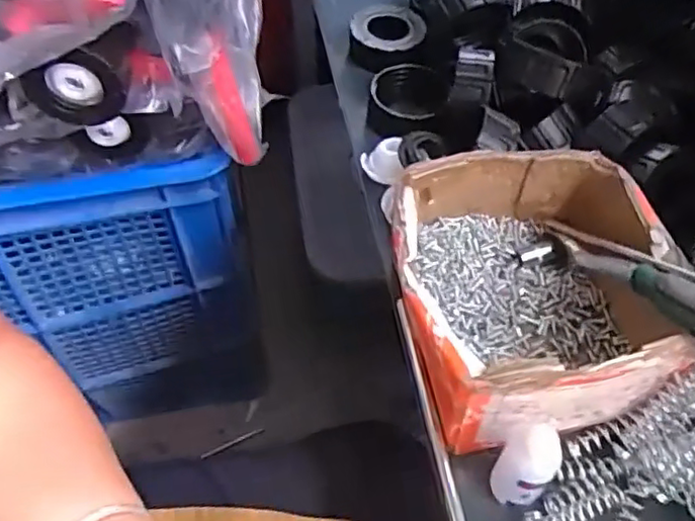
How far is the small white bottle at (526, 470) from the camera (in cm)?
31.5
